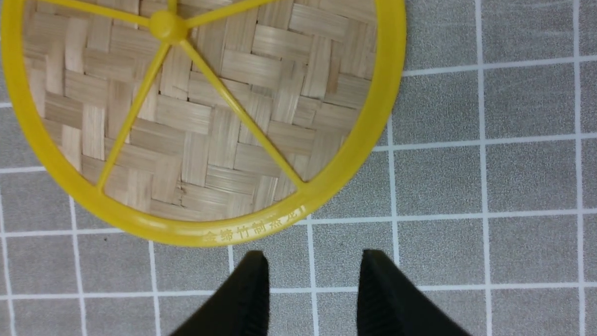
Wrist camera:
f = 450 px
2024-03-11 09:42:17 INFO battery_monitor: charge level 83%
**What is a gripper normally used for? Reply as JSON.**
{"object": "gripper", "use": "grasping and holding things"}

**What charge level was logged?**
The logged charge level was 83%.

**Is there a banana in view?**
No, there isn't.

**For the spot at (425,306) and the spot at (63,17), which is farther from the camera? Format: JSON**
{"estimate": "spot at (63,17)"}

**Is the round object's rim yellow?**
Yes, its rim is yellow.

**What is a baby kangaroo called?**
A baby kangaroo is called a joey.

